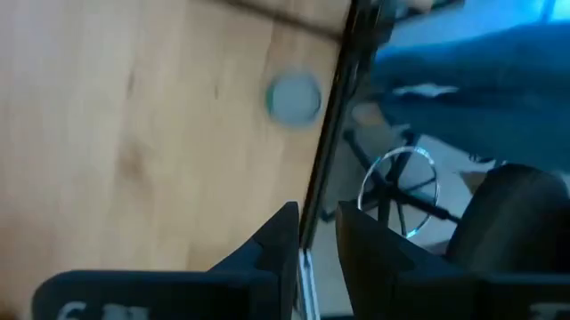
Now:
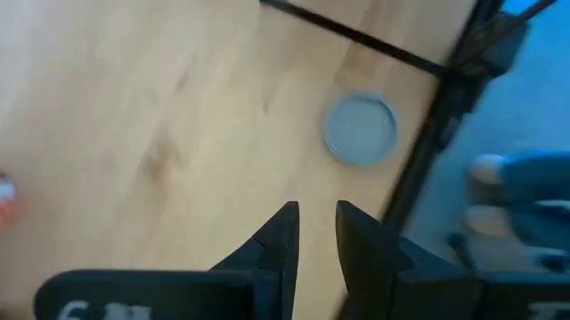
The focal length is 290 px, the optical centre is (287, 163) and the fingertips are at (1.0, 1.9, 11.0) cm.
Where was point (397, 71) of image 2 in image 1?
[310, 42]
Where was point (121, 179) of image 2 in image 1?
[101, 185]
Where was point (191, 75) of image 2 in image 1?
[138, 75]
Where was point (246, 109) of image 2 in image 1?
[199, 99]
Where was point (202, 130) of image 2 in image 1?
[165, 125]
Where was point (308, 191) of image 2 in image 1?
[262, 160]
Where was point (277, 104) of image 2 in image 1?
[225, 89]
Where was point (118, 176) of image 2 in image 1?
[97, 183]
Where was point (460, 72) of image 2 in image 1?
[356, 43]
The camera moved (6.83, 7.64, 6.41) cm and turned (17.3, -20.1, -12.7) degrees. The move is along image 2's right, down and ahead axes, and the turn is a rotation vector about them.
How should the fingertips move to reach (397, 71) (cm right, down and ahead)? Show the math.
Match in image 1: (310, 42)
Lens distortion: small
With the camera's turn undone = (310, 42) rotated by (-17.3, 20.1, 12.7) degrees = (432, 148)
Shift in y = 148 - 71 = 77 px
Pixels from centre = 148 - 163 = -15 px
Depth = (focal length · move down - pixels from centre · move ahead) / shift = (290 · 7.64 - (-15) · 6.41) / 77 = (2215.6 - (-96.15)) / 77 = 2311.75 / 77 = 30.0 cm
Right of the camera = (x - centre x) · depth / focal length = (397 - 287) · 30.0 / 290 = 11.4 cm
Down from the camera = (y - centre y) · depth / focal length = (71 - 163) · 30.0 / 290 = -9.5 cm
Offset = (right, down, depth) - fingertips = (11.4, -9.5, 30.0) - (1.0, 1.9, 11.0) = (10.4, -11.4, 19.0) cm
If I closed now, would that point be between the fingertips? no
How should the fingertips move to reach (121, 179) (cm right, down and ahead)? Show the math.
Match in image 1: (101, 185)
Lens distortion: small
With the camera's turn undone = (101, 185) rotated by (-17.3, 20.1, 12.7) degrees = (208, 240)
Shift in x = 208 - 121 = 87 px
Pixels from centre = 208 - 287 = -79 px
Depth = (focal length · move right - pixels from centre · move ahead) / shift = (290 · 6.83 - (-79) · 6.41) / 87 = (1980.7 - (-506.39)) / 87 = 2487.09 / 87 = 28.6 cm
Right of the camera ≈ -16.6 cm
Down from the camera ≈ 1.6 cm
Offset = (right, down, depth) - fingertips = (-16.6, 1.6, 28.6) - (1.0, 1.9, 11.0) = (-17.6, -0.3, 17.6) cm
If I closed now, would that point be between the fingertips? no
